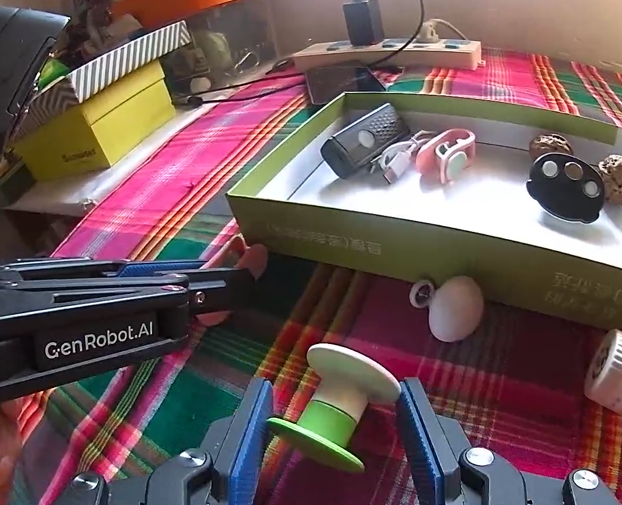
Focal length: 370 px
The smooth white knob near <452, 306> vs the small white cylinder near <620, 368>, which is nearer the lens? The small white cylinder.
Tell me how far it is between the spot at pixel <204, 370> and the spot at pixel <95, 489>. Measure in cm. 9.4 centimeters.
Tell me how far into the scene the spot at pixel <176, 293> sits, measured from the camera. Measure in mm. 99 millimeters.
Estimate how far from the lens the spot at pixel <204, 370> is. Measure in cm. 15.3 centimeters.
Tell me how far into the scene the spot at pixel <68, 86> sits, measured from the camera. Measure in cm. 29.7 centimeters.
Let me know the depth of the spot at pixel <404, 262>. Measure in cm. 15.1 centimeters.
